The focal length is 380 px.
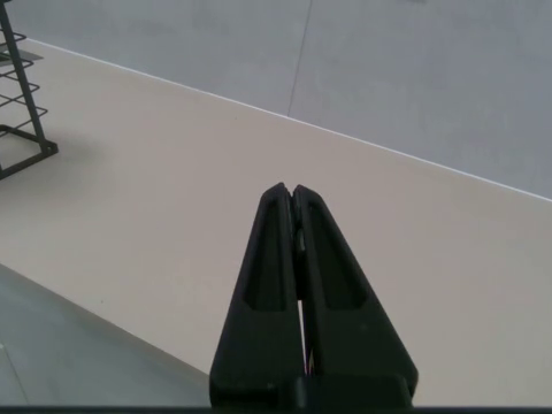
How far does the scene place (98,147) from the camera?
57.2 cm

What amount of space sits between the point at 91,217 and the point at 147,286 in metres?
0.13

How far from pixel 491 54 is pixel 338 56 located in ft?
0.82

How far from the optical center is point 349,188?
0.58 metres

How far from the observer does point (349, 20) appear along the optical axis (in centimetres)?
65.4

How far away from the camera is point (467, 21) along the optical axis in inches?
22.91

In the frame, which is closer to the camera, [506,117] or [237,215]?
[237,215]

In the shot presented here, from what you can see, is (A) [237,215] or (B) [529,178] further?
(B) [529,178]

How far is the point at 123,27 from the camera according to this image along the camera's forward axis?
862mm

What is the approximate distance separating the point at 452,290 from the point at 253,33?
1.936ft

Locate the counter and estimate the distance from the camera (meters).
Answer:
(451, 265), 0.473 meters

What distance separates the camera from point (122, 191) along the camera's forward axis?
49.1 cm

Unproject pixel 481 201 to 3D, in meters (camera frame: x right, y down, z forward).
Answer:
(0.327, -0.008, 0.604)

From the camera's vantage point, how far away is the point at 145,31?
84.4cm

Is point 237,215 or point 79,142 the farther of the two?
point 79,142

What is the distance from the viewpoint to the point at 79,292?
35.7 cm

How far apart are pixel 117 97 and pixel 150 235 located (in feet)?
1.39

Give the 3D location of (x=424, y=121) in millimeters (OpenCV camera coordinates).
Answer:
(274, -158, 698)
